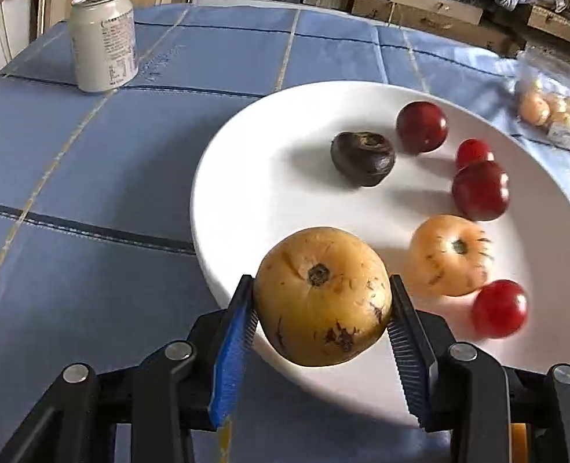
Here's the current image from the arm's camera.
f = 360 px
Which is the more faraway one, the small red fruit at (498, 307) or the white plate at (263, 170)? white plate
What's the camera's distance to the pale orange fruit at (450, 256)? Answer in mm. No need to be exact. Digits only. 162
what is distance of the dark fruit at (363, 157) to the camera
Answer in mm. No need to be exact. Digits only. 216
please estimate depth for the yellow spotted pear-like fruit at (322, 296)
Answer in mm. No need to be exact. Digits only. 99
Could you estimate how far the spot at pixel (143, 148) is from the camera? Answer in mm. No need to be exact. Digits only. 242
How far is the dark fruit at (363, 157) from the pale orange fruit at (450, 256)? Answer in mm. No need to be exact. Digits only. 87
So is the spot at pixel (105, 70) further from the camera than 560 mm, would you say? no
